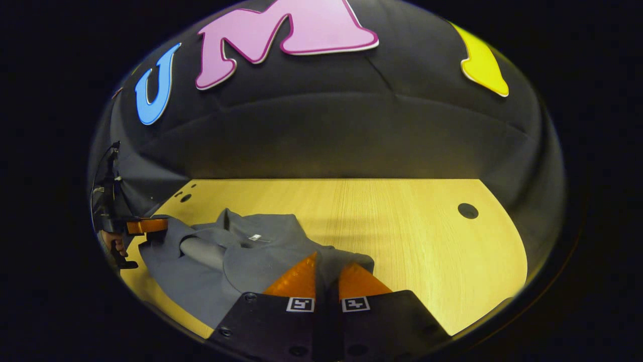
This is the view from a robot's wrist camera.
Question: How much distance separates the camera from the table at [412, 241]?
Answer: ~0.225 meters

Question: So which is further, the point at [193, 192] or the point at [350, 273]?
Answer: the point at [193, 192]

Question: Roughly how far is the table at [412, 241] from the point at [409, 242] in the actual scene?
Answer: ~0.005 meters

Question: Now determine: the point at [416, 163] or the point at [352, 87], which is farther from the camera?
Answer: the point at [416, 163]

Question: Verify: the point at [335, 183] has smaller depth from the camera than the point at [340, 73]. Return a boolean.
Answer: false

